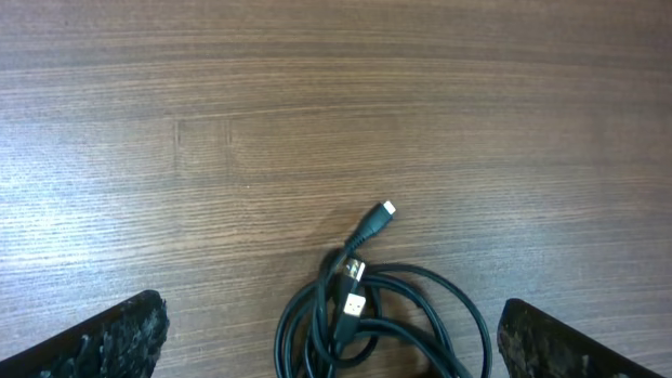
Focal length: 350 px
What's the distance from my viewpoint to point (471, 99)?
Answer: Around 12 in.
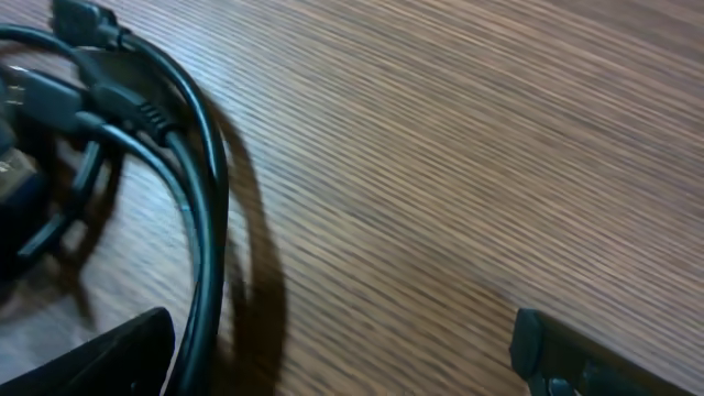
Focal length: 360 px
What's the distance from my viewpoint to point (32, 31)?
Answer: Around 5 in.
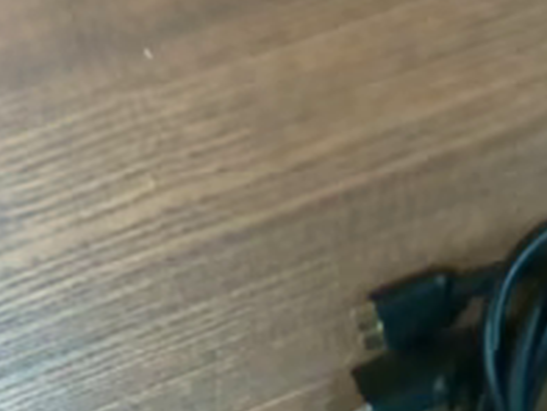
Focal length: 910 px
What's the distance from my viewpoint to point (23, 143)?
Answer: Around 10 in.
